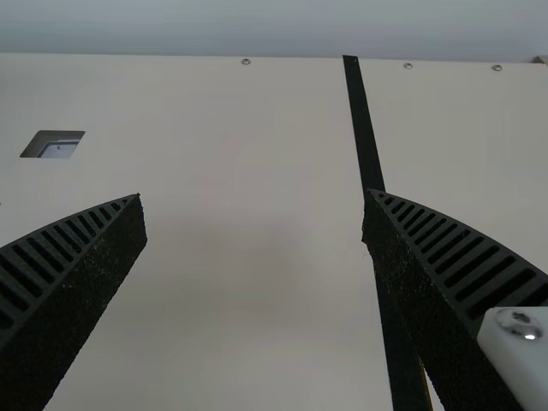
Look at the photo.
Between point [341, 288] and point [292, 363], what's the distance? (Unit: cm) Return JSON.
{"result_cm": 7.7}

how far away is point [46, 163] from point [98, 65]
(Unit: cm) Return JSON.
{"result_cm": 22.0}

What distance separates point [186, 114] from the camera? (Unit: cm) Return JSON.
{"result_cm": 45.0}

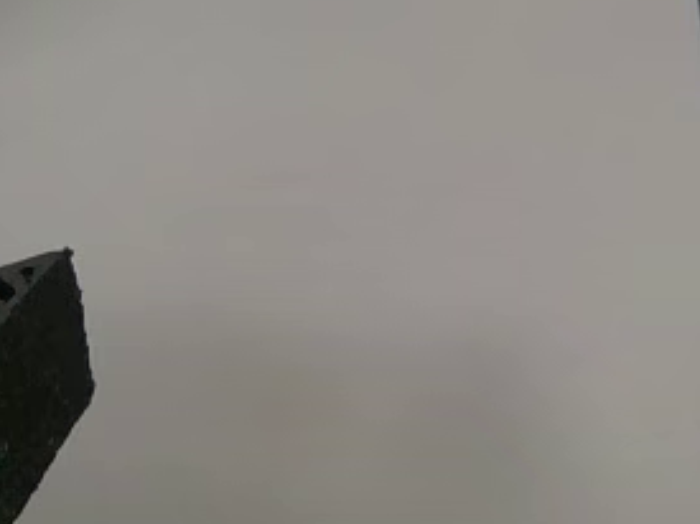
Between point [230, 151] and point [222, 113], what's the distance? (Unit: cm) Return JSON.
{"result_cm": 2.2}

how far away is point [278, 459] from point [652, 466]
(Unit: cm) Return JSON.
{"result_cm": 11.6}

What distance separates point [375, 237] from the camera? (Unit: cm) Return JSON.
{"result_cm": 37.0}

